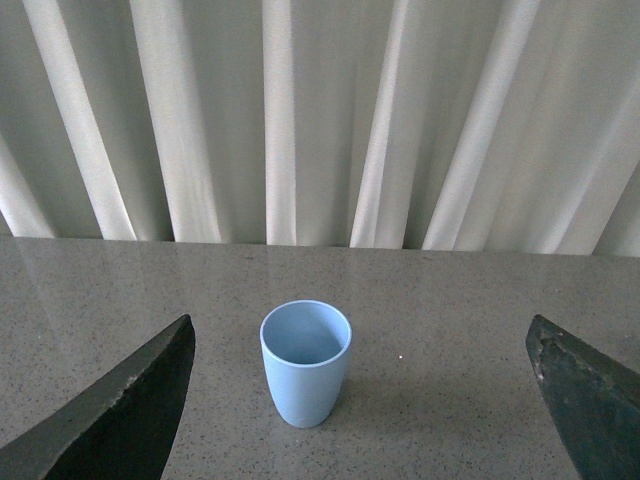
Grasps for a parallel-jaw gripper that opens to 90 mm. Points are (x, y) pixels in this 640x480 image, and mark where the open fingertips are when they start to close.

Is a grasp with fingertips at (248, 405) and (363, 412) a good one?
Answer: No

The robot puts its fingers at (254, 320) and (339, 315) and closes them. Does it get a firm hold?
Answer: No

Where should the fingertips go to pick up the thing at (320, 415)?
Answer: [[255, 352], [356, 352]]

